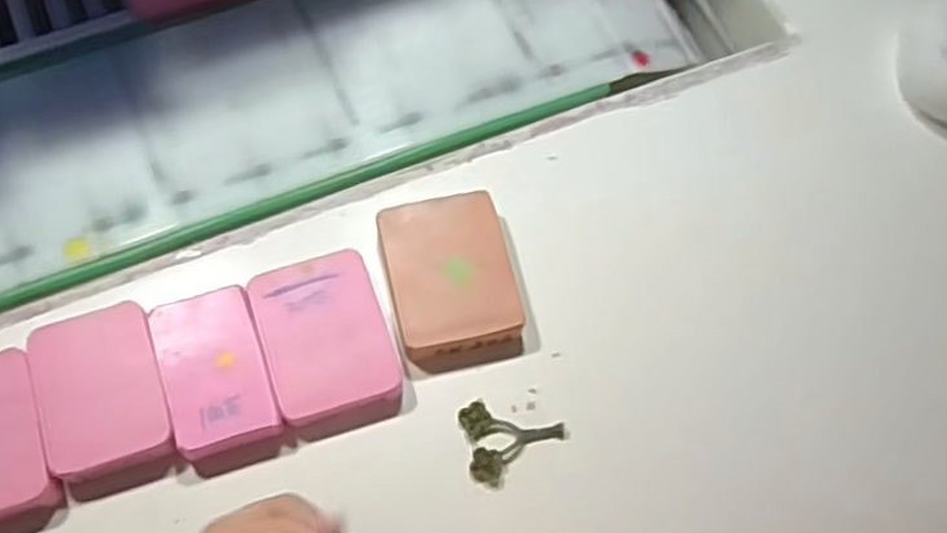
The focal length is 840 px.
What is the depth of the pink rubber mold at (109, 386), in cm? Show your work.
Endpoints: (82, 314), (121, 483)
Physical size ≈ 7.4 cm
Size in the image = √((121 − 82)² + (483 − 314)²) = 173 px
Depth = focal length × physical size ÷ size in the image = 840 × 7.4 ÷ 173 = 35.9 cm
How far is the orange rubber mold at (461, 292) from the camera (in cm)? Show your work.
Endpoints: (433, 199), (472, 366)
Physical size ≈ 7.7 cm
Size in the image = √((472 − 433)² + (366 − 199)²) = 171 px
Depth = focal length × physical size ÷ size in the image = 840 × 7.7 ÷ 171 = 37.8 cm
